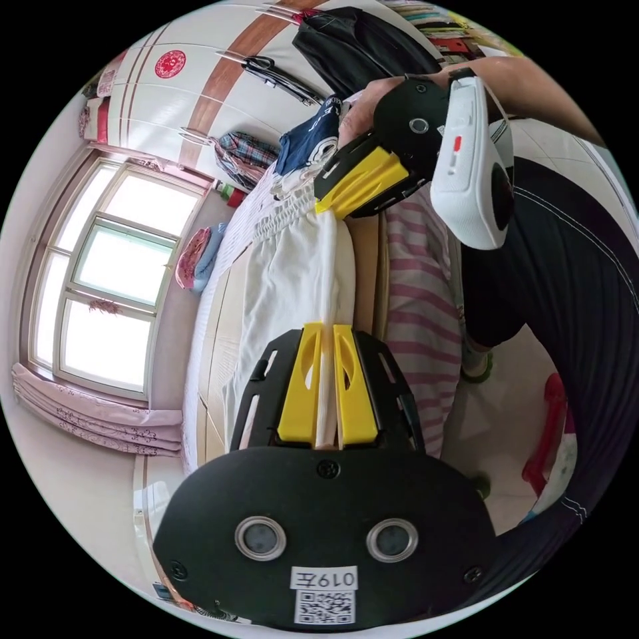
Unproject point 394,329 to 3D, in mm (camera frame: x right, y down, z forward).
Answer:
(100, 6, 244)

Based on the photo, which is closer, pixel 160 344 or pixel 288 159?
pixel 288 159

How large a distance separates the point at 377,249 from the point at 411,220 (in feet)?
0.375

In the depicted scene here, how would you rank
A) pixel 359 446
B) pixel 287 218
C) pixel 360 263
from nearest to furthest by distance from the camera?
pixel 359 446
pixel 360 263
pixel 287 218

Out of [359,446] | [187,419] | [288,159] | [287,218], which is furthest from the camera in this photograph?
[187,419]

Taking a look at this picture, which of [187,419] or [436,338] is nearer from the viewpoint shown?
[436,338]

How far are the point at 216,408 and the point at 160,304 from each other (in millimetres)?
2132

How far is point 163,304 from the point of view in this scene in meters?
1.887

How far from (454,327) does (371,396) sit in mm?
343

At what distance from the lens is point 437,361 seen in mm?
299

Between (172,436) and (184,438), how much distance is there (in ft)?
1.380

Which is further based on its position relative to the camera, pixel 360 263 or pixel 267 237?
pixel 267 237

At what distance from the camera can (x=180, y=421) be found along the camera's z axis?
1.715m

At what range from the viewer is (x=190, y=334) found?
2.074m

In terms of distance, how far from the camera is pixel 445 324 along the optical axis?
299 mm

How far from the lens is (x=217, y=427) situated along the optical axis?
0.610 m

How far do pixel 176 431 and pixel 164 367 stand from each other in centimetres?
83.2

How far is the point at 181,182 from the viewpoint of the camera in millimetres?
1918

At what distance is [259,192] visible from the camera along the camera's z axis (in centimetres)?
101.2

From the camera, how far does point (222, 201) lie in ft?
7.556

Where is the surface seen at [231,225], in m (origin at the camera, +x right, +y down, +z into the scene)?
(-0.865, -0.954, 1.533)

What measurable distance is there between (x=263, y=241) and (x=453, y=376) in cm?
53.0

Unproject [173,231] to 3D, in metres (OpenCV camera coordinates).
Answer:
(-2.202, -1.388, 2.057)
